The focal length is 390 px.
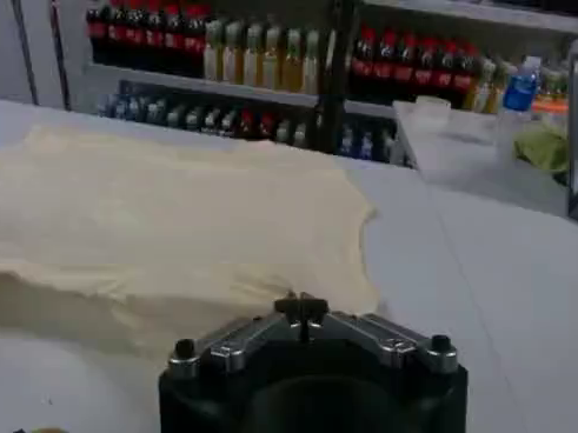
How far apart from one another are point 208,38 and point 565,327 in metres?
1.379

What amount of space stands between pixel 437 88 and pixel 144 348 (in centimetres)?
140.1

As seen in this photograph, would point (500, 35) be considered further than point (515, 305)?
Yes

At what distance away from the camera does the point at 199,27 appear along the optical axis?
55.00 inches

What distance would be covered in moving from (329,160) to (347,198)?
13.6cm

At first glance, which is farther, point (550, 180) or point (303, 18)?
point (303, 18)

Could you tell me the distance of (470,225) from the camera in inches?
22.68

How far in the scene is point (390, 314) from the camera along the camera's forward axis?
0.383 metres

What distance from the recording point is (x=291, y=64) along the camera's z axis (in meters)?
1.413

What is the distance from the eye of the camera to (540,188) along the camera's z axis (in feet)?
2.435

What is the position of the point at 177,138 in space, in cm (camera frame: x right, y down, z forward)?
(-20.7, -14.4, 72.5)

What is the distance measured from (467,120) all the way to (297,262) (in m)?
0.943

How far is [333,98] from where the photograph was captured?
1349 millimetres

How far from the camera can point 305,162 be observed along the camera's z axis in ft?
2.280

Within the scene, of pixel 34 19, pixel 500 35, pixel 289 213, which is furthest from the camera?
pixel 34 19

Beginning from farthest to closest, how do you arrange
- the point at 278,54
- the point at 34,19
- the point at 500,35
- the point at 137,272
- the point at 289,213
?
the point at 34,19 → the point at 500,35 → the point at 278,54 → the point at 289,213 → the point at 137,272

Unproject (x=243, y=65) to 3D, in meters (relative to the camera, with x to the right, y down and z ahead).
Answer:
(-0.168, -0.552, 1.436)

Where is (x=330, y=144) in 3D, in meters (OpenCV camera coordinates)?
(0.152, -0.267, 1.453)

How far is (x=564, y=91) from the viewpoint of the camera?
4.476 ft

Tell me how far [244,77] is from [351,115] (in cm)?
47.9

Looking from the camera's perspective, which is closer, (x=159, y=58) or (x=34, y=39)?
(x=159, y=58)

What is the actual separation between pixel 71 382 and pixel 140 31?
4.674 feet

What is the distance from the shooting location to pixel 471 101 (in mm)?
1409
